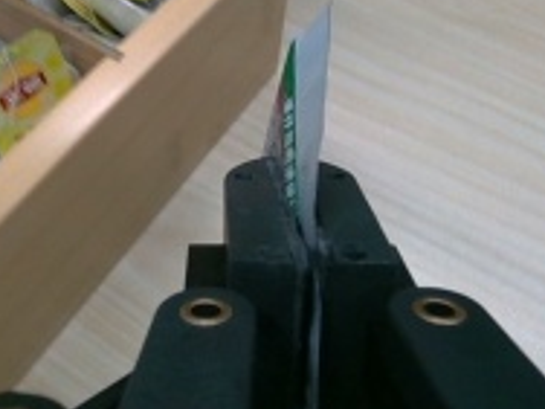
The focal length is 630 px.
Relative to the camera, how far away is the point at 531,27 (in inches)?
11.40

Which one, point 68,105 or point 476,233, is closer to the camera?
point 68,105

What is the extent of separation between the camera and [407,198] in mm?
238

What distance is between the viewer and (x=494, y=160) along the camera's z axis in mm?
250

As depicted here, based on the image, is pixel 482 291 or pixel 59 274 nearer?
pixel 59 274

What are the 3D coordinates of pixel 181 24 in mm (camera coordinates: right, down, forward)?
(-26, -50, 172)

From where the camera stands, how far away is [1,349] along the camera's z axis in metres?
0.171

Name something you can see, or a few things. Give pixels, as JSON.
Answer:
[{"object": "flat silver-and-green foil tea sachet", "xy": [302, 120]}]

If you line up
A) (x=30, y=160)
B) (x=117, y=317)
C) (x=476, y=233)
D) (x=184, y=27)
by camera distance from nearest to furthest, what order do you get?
(x=30, y=160) → (x=184, y=27) → (x=117, y=317) → (x=476, y=233)

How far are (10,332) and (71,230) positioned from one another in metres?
0.032

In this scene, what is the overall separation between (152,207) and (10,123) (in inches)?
2.55

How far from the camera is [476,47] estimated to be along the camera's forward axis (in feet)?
0.921

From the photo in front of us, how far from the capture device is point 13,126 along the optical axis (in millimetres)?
163

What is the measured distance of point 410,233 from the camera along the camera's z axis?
0.231 metres

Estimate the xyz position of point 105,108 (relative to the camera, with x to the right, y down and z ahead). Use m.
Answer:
(-0.042, -0.024, 0.156)

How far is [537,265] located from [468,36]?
0.111 metres

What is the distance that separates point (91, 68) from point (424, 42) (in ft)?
0.536

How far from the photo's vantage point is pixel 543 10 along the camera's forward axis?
296 millimetres
